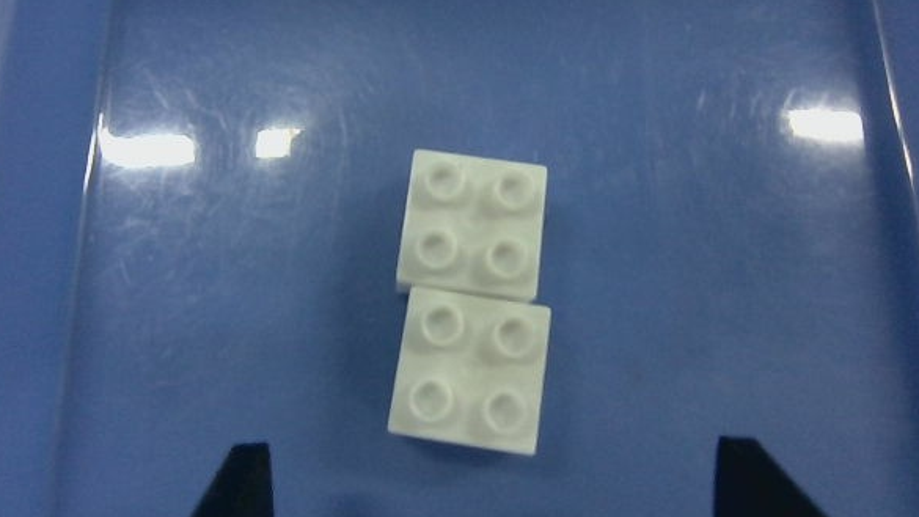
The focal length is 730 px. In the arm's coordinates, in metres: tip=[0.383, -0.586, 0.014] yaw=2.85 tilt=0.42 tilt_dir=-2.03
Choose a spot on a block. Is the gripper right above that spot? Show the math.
Block: pixel (468, 384)
Where the gripper would land: (483, 461)
Gap right in the image ~ -0.005 m
Gap up in the image ~ 0.017 m
Image right, in the arm's axes = (cos(yaw), sin(yaw)) = (cos(2.85), sin(2.85)) = (-0.958, 0.287)
Image up, in the arm's axes = (-sin(yaw), cos(yaw)) = (-0.287, -0.958)
Move = gap right * image right + gap up * image up = -0.005 * (-0.958, 0.287) + 0.017 * (-0.287, -0.958) = (0.000, -0.018) m
New position = tip + move = (0.383, -0.586) + (0.000, -0.018) = (0.383, -0.604) m
Distance to move = sqrt(0.000**2 + (-0.018)**2) = 0.018 m
Lined up (within 0.02 m)? 0.018 < 0.02, so yes
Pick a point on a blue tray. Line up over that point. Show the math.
Blue tray: pixel (671, 13)
Where the gripper would land: (483, 461)
Gap right in the image ~ 0.058 m
Gap up in the image ~ 0.120 m
Image right, in the arm's axes = (cos(yaw), sin(yaw)) = (cos(2.85), sin(2.85)) = (-0.958, 0.287)
Image up, in the arm's axes = (-sin(yaw), cos(yaw)) = (-0.287, -0.958)
Move = gap right * image right + gap up * image up = 0.058 * (-0.958, 0.287) + 0.120 * (-0.287, -0.958) = (-0.090, -0.098) m
New position = tip + move = (0.383, -0.586) + (-0.090, -0.098) = (0.293, -0.684) m
Distance to move = sqrt((-0.090)**2 + (-0.098)**2) = 0.133 m
Lined up already (within 0.02 m)? 0.133 >= 0.02, so no
